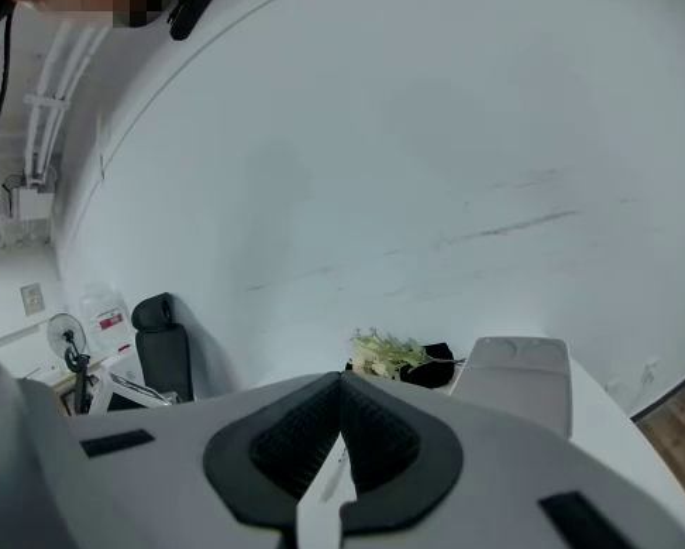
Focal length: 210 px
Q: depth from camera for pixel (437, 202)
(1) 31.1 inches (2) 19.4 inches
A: 2
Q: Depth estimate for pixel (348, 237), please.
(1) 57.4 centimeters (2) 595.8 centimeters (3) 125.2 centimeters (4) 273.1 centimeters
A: 1
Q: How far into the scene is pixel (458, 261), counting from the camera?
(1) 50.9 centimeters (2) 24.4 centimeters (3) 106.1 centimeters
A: 1
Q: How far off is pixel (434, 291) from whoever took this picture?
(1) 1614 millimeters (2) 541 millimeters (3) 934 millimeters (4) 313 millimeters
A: 2
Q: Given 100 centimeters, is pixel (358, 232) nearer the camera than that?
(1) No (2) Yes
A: 2
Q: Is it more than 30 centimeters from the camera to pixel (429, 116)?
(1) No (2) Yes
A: 2
